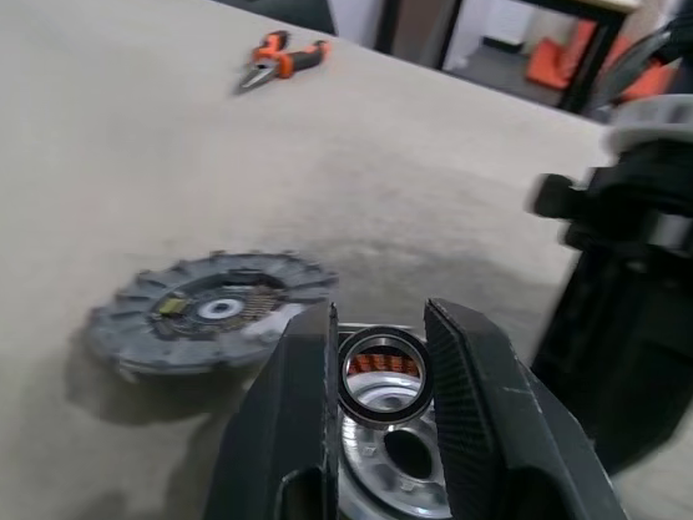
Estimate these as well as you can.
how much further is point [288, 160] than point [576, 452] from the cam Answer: around 25.9 cm
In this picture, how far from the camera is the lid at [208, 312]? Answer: around 18.1 cm
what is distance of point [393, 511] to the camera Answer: around 13.4 cm
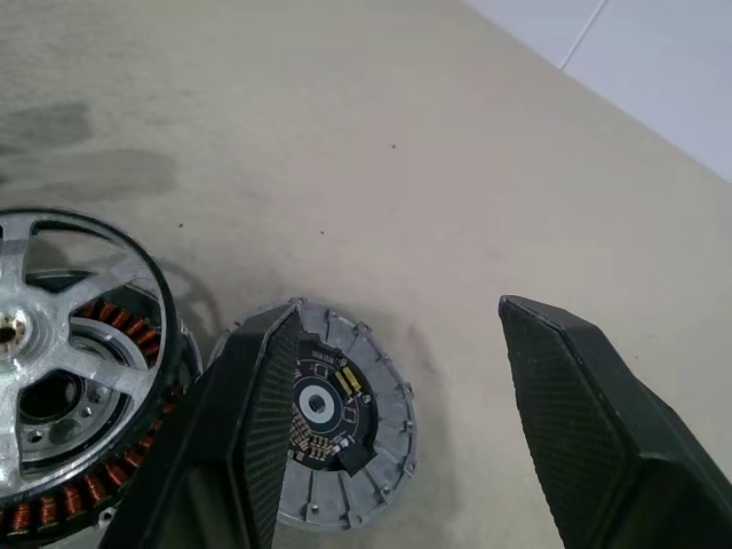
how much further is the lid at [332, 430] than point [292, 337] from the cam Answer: around 8.2 cm
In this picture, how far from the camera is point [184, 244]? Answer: around 22.7 cm
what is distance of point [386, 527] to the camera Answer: around 16.4 cm
